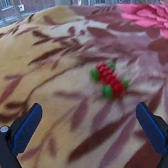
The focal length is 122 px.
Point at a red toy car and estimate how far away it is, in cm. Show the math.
Pixel: (109, 80)
Edge pixels: (96, 64), (121, 96)
Apparent size = sqrt((121 - 96)^2 + (96 - 64)^2) = 41 px
Actual size: about 6.4 cm
Depth = focal length * actual size / apparent size = 122 * 6.4 / 41 = 19.0 cm
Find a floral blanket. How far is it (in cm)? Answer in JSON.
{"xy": [29, 81], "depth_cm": 20.0}
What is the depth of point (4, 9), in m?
0.442
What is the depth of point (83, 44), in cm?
26.1
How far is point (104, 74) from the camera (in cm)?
18.6
